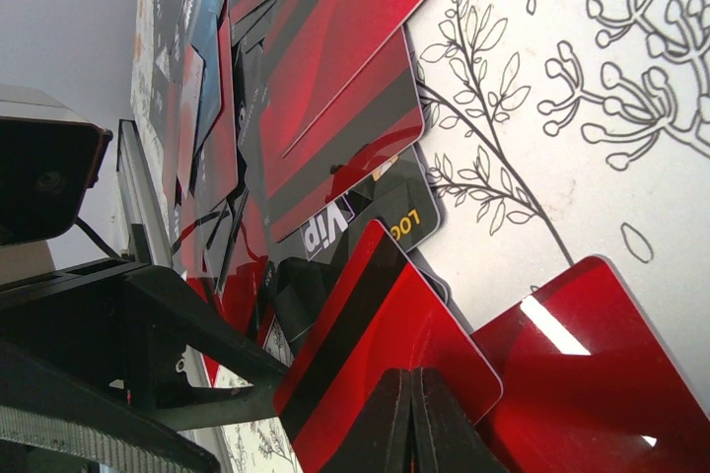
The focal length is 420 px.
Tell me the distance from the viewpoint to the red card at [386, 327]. about 4 inches
